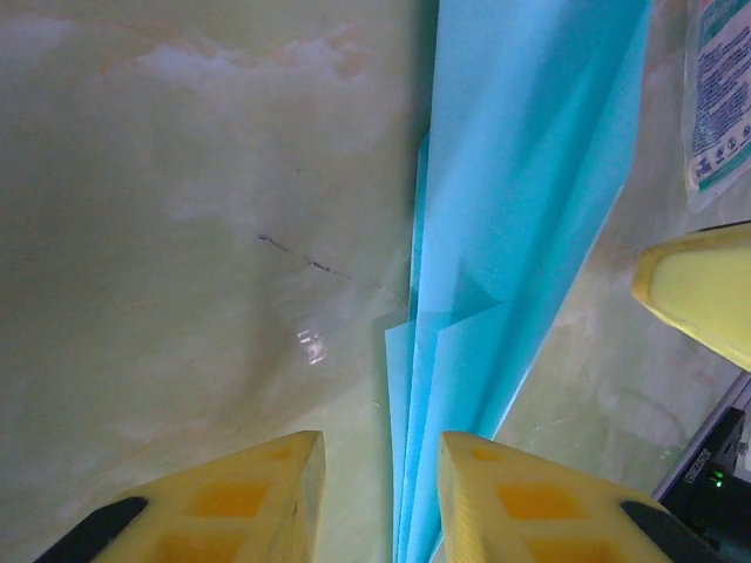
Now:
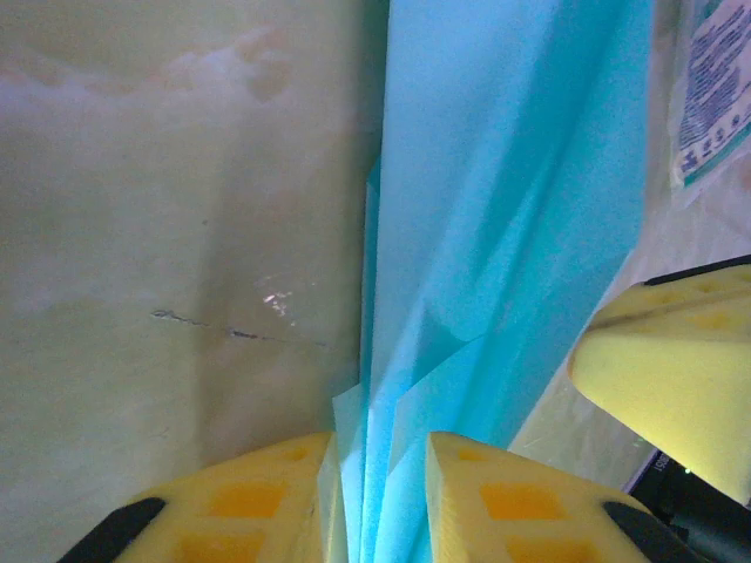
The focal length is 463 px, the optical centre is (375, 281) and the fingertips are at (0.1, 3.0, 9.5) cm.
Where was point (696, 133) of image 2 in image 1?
[708, 140]
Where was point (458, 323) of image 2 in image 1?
[490, 282]
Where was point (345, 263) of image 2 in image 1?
[399, 217]
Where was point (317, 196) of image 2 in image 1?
[380, 160]
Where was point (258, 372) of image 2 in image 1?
[329, 300]
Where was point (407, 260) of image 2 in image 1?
[449, 223]
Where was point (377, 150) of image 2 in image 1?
[426, 124]
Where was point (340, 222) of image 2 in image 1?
[397, 183]
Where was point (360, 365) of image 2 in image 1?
[408, 306]
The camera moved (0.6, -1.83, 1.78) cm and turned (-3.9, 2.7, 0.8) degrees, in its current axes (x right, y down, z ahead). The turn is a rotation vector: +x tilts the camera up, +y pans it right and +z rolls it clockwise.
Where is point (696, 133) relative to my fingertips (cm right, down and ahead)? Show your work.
Match in image 1: (708, 140)
Lens distortion: small
Without the rotation = (708, 140) rotated by (3.9, -2.7, -0.8) degrees = (681, 105)
Parallax in y = 105 - 133 = -28 px
Pixels from centre = 105 - 281 = -176 px
Depth = (focal length * move down - pixels from centre * move ahead) / parallax = (463 * (-1.83) - (-176) * 1.78) / (-28) = (-847.29 - (-313.28)) / (-28) = -534.01 / (-28) = 19.1 cm
Right of the camera ≈ 13.4 cm
Down from the camera ≈ -6.2 cm
From the fingertips = (right, down, depth) - fingertips = (13.4, -6.2, 19.1) - (0.1, 3.0, 9.5) = (13.3, -9.2, 9.6) cm
Would the fingertips close on that exact spot? no
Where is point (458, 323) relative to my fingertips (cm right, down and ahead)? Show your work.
Match in image 1: (490, 282)
Lens distortion: small
Without the rotation = (490, 282) rotated by (3.9, -2.7, -0.8) degrees = (467, 249)
Parallax in y = 249 - 323 = -74 px
Pixels from centre = 249 - 281 = -32 px
Depth = (focal length * move down - pixels from centre * move ahead) / parallax = (463 * (-1.83) - (-32) * 1.78) / (-74) = (-847.29 - (-56.96)) / (-74) = -790.33 / (-74) = 10.7 cm
Right of the camera = (x - centre x) * depth / focal length = (458 - 375) * 10.7 / 463 = 1.9 cm
Down from the camera = (y - centre y) * depth / focal length = (323 - 281) * 10.7 / 463 = 1.0 cm
From the fingertips = (right, down, depth) - fingertips = (1.9, 1.0, 10.7) - (0.1, 3.0, 9.5) = (1.8, -2.0, 1.2) cm
Would the fingertips close on that exact spot? no
